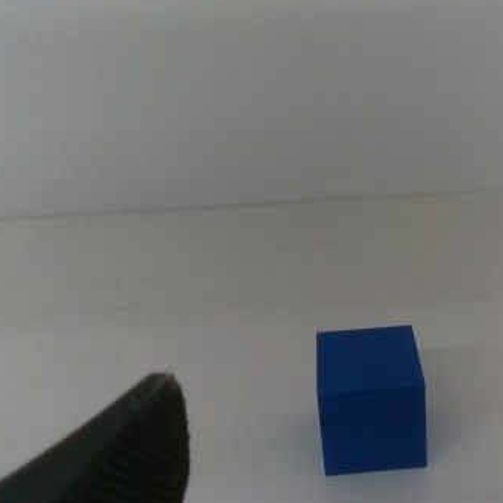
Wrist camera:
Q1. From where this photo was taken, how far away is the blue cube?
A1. It's roughly 314 mm from the lens.

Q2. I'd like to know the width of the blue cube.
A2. 49 mm or so.

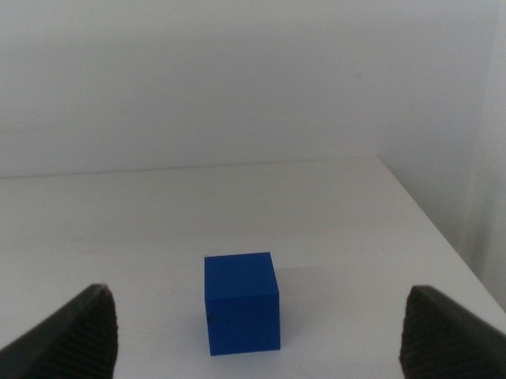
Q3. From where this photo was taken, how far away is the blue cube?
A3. It's roughly 313 mm from the lens.

